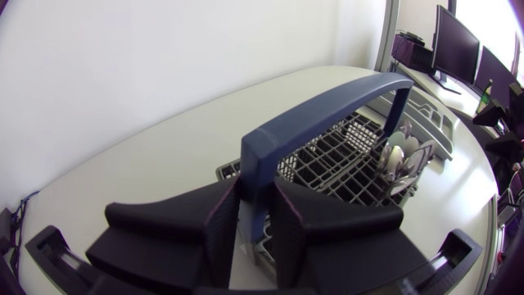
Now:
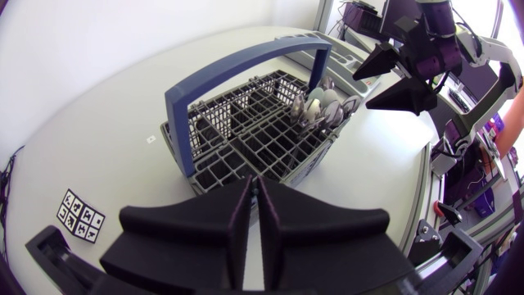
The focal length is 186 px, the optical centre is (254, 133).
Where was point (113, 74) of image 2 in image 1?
[157, 121]
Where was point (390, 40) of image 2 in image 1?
[437, 72]
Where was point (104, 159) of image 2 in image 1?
hidden
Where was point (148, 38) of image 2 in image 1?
[205, 77]
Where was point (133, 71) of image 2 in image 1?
[188, 121]
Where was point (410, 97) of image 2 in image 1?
moved
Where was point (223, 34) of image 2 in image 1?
[291, 76]
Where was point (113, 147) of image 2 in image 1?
hidden
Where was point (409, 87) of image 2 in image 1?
moved
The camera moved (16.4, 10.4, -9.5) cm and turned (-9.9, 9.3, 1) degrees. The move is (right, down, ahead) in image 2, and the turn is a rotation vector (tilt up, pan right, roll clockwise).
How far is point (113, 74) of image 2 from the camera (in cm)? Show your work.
Same point in image 1: (157, 121)
Lens distortion: too large to triangulate
Depth ≈ 48.9 cm
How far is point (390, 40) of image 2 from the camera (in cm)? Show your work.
Same point in image 1: (437, 72)
Lens distortion: too large to triangulate
Depth ≈ 107.6 cm
